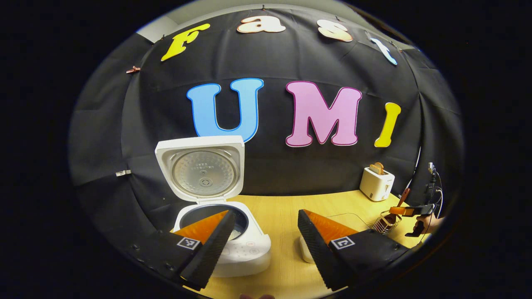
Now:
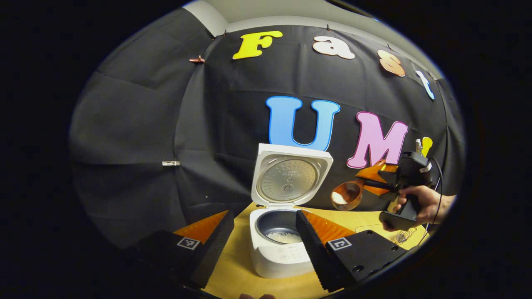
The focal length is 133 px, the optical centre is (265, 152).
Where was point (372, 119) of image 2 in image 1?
[308, 88]
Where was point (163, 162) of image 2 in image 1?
[116, 174]
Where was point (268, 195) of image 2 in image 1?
[192, 191]
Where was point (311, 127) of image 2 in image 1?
[235, 110]
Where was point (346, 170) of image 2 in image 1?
[286, 150]
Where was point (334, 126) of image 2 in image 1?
[260, 103]
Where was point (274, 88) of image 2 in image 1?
[194, 79]
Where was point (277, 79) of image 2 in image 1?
[195, 69]
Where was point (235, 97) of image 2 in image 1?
[163, 97]
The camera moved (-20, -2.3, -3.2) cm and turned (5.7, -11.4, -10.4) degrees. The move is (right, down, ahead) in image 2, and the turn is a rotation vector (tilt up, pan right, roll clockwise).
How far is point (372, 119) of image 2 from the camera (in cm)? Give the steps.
Same point in image 1: (308, 88)
Lens distortion: too large to triangulate
Depth by eye ≈ 45.8 cm
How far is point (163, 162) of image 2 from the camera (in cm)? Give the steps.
Same point in image 1: (116, 174)
Lens distortion: too large to triangulate
Depth by eye ≈ 49.6 cm
